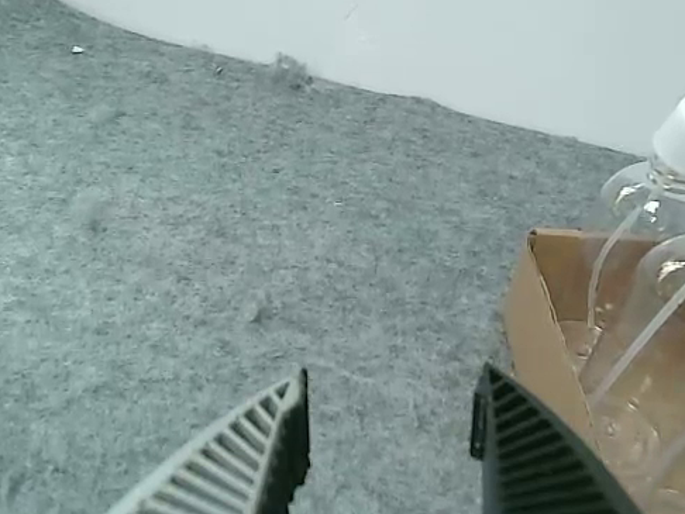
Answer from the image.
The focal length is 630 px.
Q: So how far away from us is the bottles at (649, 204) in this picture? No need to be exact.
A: Depth: 221 mm.
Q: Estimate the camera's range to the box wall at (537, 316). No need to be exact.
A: Somewhere near 253 mm.
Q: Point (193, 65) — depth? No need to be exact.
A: Depth: 484 mm.
